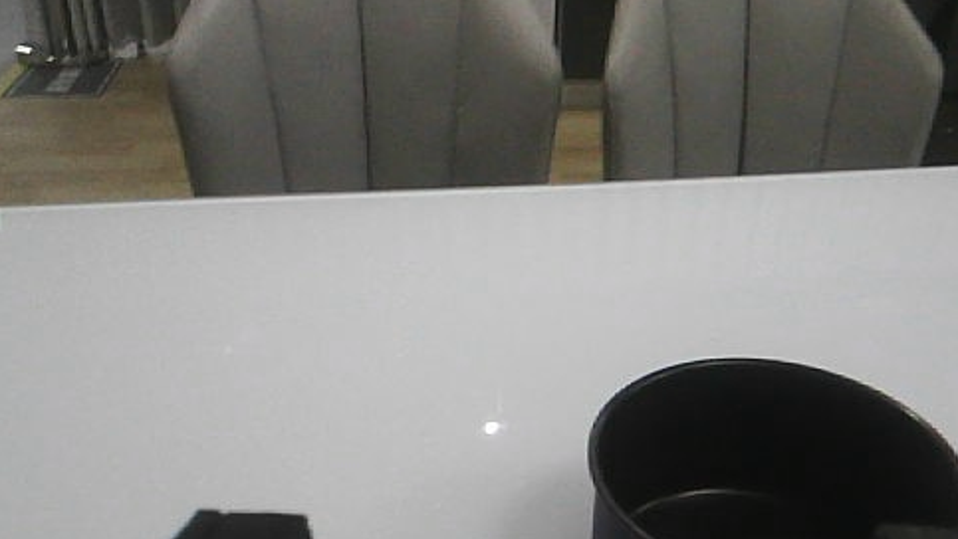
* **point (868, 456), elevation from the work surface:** 65 millimetres
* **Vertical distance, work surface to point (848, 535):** 18 millimetres
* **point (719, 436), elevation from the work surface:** 49 millimetres
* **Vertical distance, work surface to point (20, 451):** 0 millimetres
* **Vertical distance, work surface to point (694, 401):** 71 millimetres
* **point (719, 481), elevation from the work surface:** 18 millimetres
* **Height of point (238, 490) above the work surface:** 0 millimetres
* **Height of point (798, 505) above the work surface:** 18 millimetres
